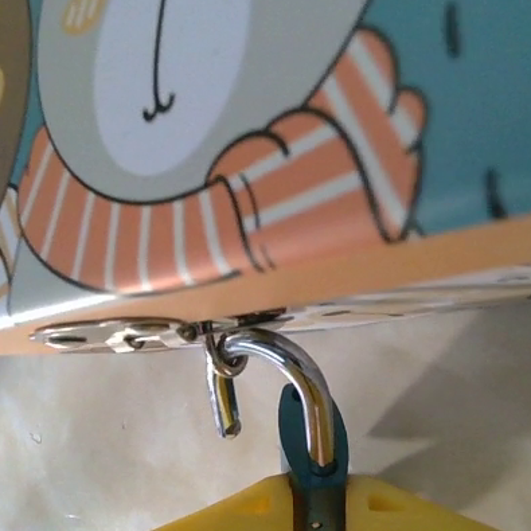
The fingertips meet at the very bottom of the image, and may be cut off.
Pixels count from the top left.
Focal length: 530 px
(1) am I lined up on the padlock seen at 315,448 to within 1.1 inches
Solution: yes
